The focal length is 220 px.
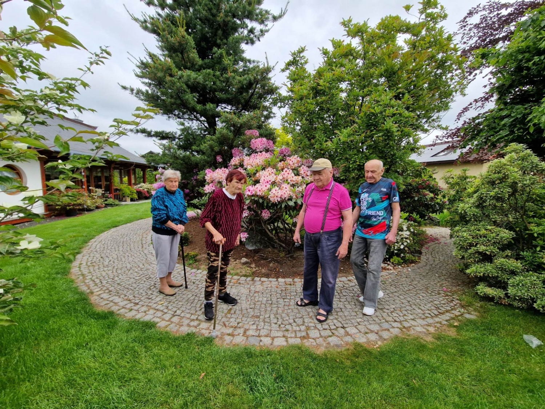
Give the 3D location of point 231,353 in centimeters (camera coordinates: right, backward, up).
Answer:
(-41, -227, -152)

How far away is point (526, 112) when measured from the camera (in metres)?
3.51

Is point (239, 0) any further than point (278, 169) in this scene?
Yes

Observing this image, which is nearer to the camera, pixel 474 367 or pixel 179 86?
pixel 474 367

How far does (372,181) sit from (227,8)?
6213 mm

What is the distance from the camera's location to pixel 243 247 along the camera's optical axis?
518 cm

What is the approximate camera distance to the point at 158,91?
602 centimetres

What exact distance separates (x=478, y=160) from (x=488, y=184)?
4010mm

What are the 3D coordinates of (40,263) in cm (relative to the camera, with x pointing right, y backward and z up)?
(-461, -443, -117)

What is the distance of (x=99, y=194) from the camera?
212 cm

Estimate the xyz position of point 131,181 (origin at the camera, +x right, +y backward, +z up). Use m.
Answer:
(-11.11, -17.61, 1.81)

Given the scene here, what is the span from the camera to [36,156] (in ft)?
4.09

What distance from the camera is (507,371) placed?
6.83 feet

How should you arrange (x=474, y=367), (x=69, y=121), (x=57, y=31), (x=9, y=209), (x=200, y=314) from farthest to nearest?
(x=69, y=121) > (x=200, y=314) > (x=474, y=367) > (x=9, y=209) > (x=57, y=31)

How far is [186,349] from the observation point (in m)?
2.32

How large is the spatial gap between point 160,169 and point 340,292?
5.58 meters

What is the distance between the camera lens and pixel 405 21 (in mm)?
4664

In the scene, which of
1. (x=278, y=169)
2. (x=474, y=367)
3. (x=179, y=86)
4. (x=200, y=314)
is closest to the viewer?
(x=474, y=367)

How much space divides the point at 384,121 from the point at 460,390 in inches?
142

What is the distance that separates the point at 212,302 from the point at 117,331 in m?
1.08

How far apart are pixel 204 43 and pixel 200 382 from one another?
7.66 metres

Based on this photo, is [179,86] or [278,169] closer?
[278,169]

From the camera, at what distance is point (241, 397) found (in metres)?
1.84
